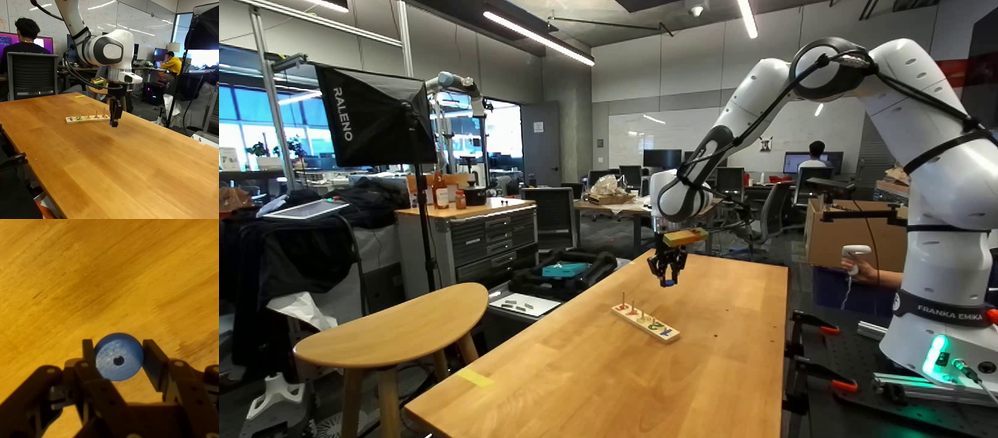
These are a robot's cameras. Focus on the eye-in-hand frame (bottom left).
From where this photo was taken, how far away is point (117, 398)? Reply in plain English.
Roughly 91 mm.
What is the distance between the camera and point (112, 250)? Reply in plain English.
Maybe 190 mm.
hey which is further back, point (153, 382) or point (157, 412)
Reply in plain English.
I'd go with point (153, 382).
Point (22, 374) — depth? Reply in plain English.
About 219 mm.
